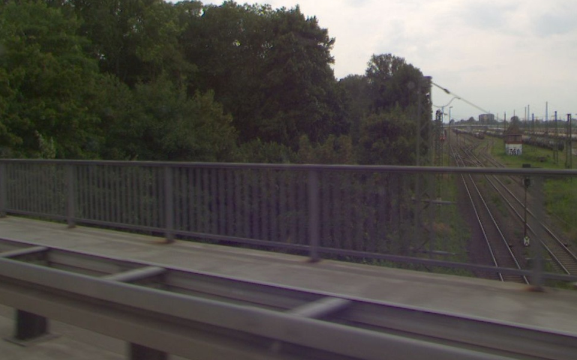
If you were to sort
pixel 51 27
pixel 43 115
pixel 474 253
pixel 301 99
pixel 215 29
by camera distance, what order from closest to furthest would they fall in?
pixel 43 115 < pixel 51 27 < pixel 474 253 < pixel 301 99 < pixel 215 29

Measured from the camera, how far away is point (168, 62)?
5899 cm

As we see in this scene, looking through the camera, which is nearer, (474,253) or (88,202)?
(88,202)

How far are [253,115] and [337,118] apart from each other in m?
14.1

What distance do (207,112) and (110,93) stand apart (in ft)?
22.0

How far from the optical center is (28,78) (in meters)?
29.8

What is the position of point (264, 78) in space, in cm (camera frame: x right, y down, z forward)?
(-232, -995, 6003)

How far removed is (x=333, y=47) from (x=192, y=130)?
28030 mm

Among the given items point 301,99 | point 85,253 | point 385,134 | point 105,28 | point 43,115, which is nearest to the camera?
point 85,253

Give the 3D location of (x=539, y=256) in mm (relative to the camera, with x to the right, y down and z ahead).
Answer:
(17434, 5133, 39557)

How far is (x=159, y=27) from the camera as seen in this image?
49.5 m

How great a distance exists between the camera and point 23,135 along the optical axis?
2954 cm

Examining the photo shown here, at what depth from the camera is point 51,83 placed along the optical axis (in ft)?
96.1

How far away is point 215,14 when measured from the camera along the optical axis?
59.7m

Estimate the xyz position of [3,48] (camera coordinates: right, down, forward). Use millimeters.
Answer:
(-13277, -6036, 29303)

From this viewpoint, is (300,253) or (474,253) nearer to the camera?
(300,253)

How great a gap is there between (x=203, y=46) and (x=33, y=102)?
35.6 m

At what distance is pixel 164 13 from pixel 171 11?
285 inches

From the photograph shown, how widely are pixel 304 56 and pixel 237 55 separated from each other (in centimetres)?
950

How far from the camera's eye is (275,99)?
58.0 metres

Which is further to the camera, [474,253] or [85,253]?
[474,253]

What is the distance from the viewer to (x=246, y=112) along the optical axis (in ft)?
185

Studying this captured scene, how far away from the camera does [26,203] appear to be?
10.4 meters
